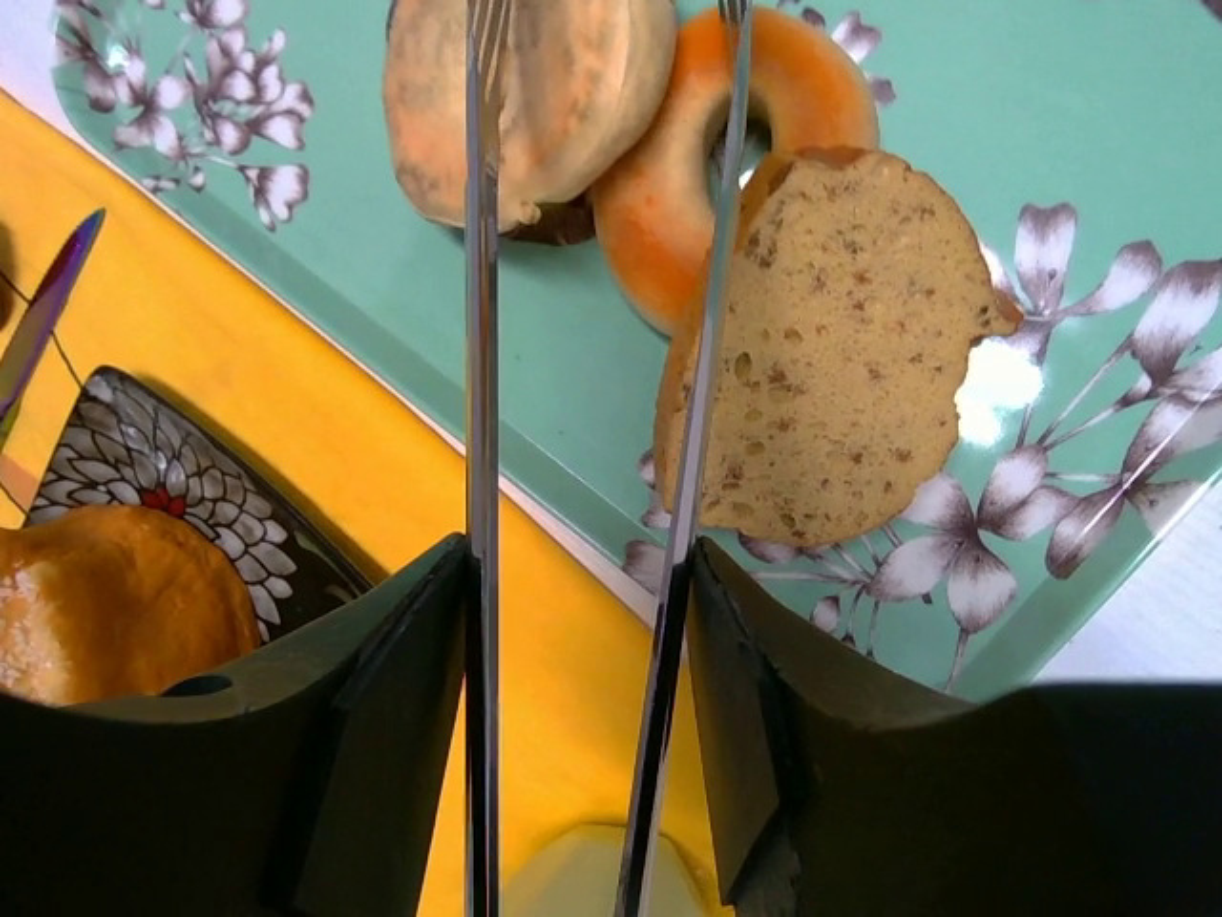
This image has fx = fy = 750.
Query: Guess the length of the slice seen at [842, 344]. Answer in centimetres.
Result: It's 10.6 centimetres long.
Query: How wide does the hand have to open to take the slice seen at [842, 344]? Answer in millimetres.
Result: I'd estimate 68 millimetres.
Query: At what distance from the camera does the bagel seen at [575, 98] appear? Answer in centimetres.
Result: Estimated at 19.6 centimetres.
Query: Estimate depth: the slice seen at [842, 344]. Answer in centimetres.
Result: Close to 19.6 centimetres.
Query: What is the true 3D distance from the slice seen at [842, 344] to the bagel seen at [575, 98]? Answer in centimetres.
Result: The distance is about 9.6 centimetres.
